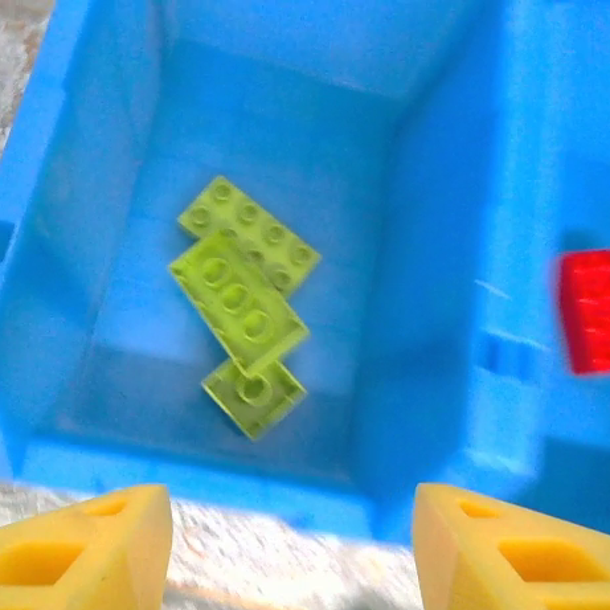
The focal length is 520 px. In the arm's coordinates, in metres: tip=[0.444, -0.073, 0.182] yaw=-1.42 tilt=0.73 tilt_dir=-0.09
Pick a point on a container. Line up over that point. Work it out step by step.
Container: pixel (53, 252)
Where the gripper would land: (235, 484)
Offset right in the picture ≈ -0.062 m
Offset up in the picture ≈ 0.071 m
Picture right, in the arm's axes = (cos(yaw), sin(yaw)) = (cos(-1.42), sin(-1.42)) = (0.150, -0.989)
Picture up, in the arm's axes = (-sin(yaw), cos(yaw)) = (0.989, 0.150)
Move = offset right × picture right + offset up × picture up = -0.062 × (0.150, -0.989) + 0.071 × (0.989, 0.150) = (0.061, 0.072) m
Goal = tip + move = (0.444, -0.073) + (0.061, 0.072) = (0.505, -0.001) m
Length of the move = √(0.061² + 0.072²) = 0.094 m
Lined up before the move (within 0.02 m)? 0.094 ≥ 0.02, so no
